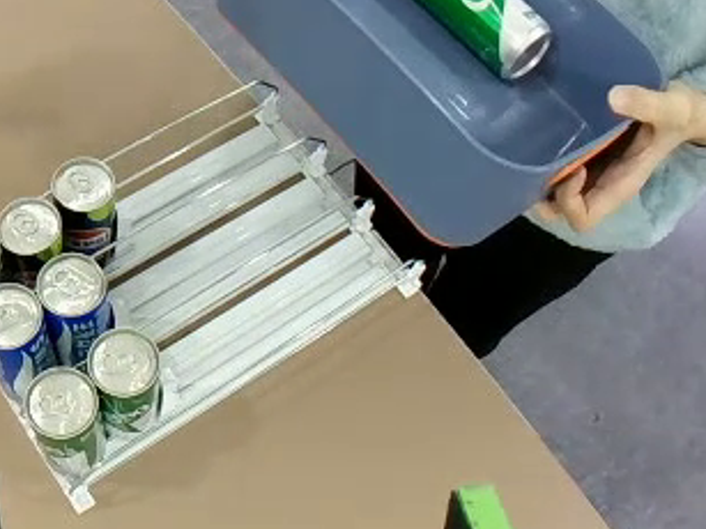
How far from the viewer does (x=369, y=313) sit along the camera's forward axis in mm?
774

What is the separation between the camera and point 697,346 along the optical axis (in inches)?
77.31

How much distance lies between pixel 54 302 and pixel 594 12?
44.3 cm

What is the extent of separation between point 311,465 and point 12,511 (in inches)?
10.12

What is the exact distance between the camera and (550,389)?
1.827 m

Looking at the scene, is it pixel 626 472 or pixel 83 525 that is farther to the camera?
pixel 626 472

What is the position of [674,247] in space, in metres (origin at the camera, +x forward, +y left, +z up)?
(2.074, -0.849, 0.045)

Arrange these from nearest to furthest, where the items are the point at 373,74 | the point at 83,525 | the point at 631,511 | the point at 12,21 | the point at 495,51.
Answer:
the point at 373,74 < the point at 495,51 < the point at 83,525 < the point at 12,21 < the point at 631,511

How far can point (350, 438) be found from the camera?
0.718 m

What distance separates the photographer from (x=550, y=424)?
1.791 metres

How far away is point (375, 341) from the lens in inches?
30.06

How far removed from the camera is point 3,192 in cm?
74.6

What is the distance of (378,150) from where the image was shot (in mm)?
536

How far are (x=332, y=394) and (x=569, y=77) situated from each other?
0.338 m

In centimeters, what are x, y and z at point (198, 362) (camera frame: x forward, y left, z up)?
(71.4, 13.4, -8.6)

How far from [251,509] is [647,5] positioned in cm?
52.0

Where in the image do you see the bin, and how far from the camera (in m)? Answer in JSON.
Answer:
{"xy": [346, 65], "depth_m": 0.512}

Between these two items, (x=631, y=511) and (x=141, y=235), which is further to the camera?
(x=631, y=511)
